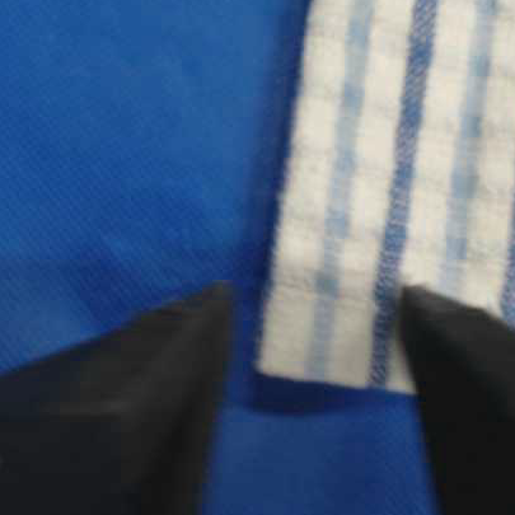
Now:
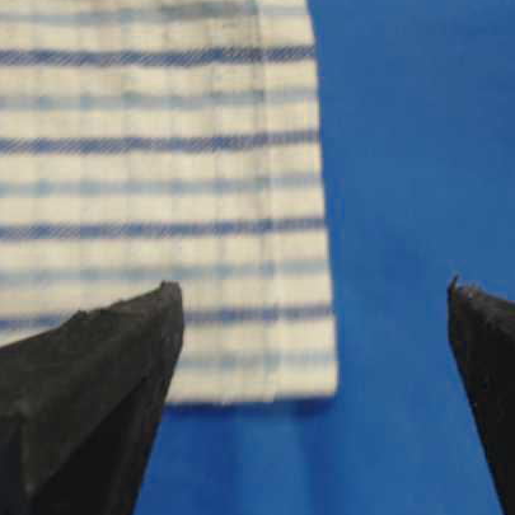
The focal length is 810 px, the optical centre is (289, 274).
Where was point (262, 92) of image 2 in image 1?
out of view
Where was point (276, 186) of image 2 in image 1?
out of view
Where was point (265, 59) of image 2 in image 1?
out of view
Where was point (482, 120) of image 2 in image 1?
out of view
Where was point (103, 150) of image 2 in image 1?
out of view
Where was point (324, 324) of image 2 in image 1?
out of view
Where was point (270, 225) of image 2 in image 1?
out of view
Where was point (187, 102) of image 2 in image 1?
out of view
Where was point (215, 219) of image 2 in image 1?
out of view
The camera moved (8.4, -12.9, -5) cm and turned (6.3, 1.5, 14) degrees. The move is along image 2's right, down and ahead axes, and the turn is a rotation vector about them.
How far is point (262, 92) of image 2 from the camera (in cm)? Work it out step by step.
Same point in image 1: out of view, so can't triangulate
Estimated depth ≈ 28.4 cm
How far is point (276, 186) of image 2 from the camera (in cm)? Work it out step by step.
Same point in image 1: out of view, so can't triangulate
Estimated depth ≈ 28.0 cm
